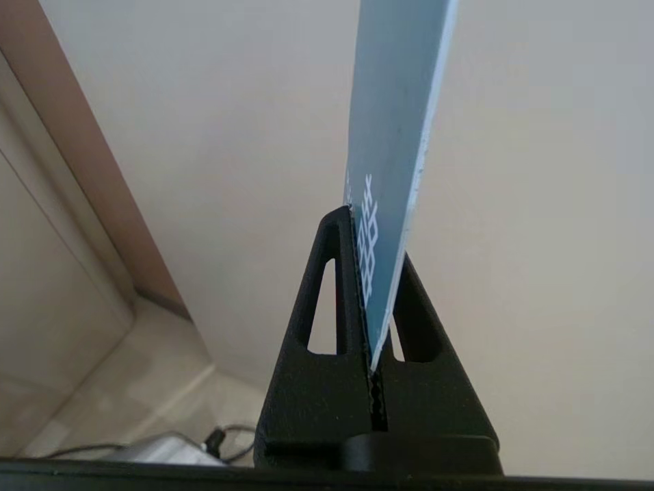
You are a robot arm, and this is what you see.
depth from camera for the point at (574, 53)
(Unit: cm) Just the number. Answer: 26.7
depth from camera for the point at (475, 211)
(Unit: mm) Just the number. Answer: 384
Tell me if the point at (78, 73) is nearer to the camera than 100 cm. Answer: yep
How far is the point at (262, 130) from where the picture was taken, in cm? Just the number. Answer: 41.5
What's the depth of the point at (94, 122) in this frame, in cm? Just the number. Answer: 71.5
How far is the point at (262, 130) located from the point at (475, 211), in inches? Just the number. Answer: 8.1
